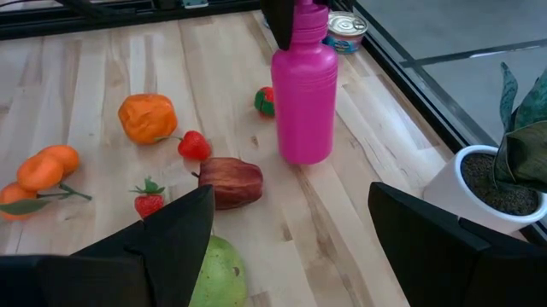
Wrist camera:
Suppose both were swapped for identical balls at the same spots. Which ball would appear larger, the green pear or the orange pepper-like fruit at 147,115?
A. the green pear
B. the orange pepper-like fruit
A
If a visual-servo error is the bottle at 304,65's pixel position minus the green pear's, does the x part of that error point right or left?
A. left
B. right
B
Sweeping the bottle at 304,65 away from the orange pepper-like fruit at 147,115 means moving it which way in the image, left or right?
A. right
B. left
A
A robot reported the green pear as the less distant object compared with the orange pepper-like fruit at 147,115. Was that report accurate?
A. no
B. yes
B
